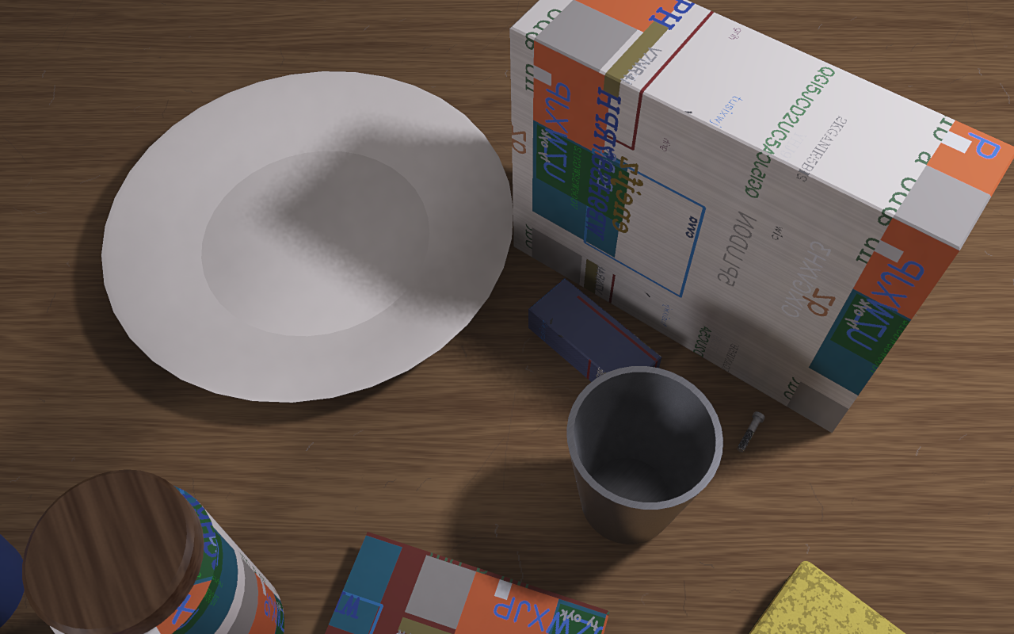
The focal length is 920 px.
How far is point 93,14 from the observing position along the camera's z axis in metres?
0.651

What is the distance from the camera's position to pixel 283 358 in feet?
1.619

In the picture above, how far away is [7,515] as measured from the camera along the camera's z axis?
0.461 metres

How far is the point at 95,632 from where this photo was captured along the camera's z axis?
300 millimetres

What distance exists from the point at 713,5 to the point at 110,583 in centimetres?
53.5

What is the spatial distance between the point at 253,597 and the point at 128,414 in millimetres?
162

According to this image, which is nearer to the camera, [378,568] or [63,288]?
[378,568]

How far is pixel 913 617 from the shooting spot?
428mm

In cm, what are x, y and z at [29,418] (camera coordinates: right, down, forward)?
(-25.4, 5.4, 48.9)

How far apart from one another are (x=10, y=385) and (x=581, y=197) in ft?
1.065

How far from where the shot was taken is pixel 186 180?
1.823 ft

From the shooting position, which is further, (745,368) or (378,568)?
(745,368)

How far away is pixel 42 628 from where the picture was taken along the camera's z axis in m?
0.432

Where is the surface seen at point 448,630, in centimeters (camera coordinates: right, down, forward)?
(-2.6, 14.2, 41.5)

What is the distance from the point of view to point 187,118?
56.7 centimetres

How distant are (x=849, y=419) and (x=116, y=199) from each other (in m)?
0.428

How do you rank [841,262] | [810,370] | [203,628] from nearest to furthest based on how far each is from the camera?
1. [203,628]
2. [841,262]
3. [810,370]
